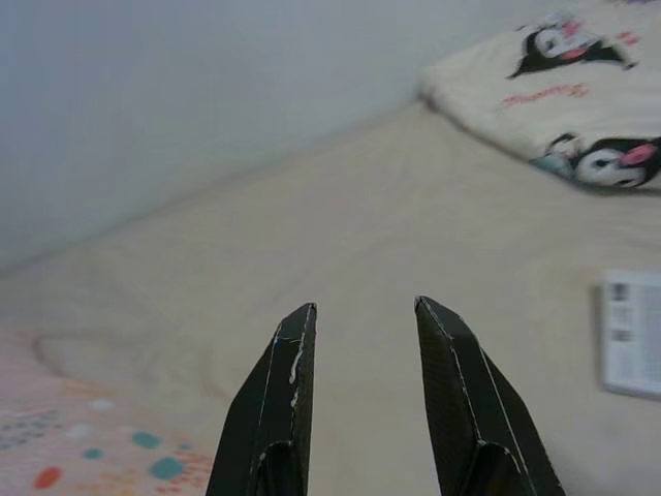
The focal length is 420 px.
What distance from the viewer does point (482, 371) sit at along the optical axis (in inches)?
3.15

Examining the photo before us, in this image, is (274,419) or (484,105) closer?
(274,419)

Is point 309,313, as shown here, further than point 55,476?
No

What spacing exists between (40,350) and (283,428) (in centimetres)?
72.4

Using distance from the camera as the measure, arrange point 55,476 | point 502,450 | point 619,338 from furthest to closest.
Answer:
point 619,338, point 55,476, point 502,450

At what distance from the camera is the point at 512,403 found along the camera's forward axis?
0.074 m

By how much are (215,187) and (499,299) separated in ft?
1.959

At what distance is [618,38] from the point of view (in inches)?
33.03

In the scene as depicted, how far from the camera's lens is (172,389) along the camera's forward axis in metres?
0.526

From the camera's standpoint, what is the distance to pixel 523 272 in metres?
0.539

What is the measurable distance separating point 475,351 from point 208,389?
0.492 m

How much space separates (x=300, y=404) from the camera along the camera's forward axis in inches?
3.06

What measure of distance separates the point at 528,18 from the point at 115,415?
109.4 centimetres

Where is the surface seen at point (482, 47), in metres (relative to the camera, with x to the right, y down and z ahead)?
(0.323, -0.435, 0.916)

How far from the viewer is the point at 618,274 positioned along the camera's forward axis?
48.0cm

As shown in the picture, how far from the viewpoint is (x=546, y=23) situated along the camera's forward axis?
0.917 m

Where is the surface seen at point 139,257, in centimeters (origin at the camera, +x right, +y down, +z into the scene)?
(-35.3, 2.0, 76.6)

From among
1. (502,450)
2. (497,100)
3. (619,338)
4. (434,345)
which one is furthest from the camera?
(497,100)

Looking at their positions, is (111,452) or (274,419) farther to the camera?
(111,452)

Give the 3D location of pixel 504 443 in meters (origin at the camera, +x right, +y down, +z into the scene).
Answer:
(0.027, 0.031, 0.067)

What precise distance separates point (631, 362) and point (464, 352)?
43.4cm

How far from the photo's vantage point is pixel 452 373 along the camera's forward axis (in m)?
0.081

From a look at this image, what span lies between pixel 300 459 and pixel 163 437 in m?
0.391
